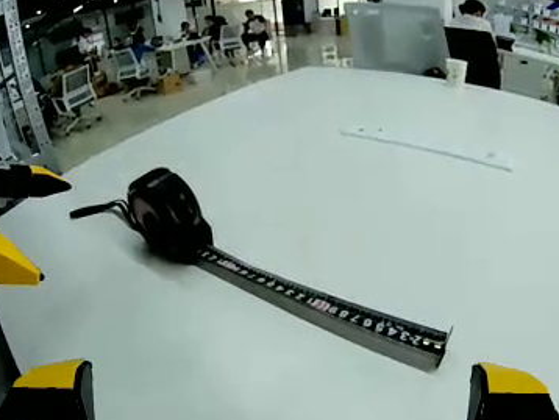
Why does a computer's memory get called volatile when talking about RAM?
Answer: RAM is called volatile because it loses its contents when the power is turned off.
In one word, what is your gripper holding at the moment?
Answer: Nothing
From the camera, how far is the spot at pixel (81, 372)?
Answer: 8.7 cm
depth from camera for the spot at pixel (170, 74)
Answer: 439.7 cm
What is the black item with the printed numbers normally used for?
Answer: Measuring lengths
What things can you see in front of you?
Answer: I can see a black tape measure pulled partly open, a long thin pale strip and a cup on a white table, with chairs and people in the office behind.
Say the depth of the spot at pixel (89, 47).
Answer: 456.1 cm
